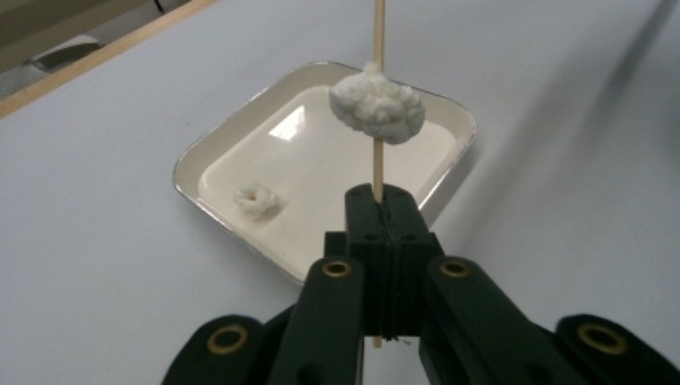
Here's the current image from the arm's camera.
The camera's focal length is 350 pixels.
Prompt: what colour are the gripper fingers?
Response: black

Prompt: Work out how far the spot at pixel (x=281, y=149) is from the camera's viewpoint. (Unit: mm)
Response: About 239 millimeters

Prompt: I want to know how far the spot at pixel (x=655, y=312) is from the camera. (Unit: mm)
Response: About 146 millimeters

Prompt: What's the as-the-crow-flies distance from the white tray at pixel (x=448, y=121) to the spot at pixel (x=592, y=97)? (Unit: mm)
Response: About 102 millimeters

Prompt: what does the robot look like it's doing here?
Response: It seems to be skewering soft white pieces from a tray onto a wooden stick.

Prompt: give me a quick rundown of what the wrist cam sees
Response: A black gripper is holding a thin wooden stick upright, with a lumpy white piece stuck on it. Behind it, a shallow off-white tray with a metallic-looking rim sits on a pale surface, with a smaller white piece inside. A wooden edge shows in the top left corner.

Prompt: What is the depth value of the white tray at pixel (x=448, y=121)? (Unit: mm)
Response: About 226 millimeters

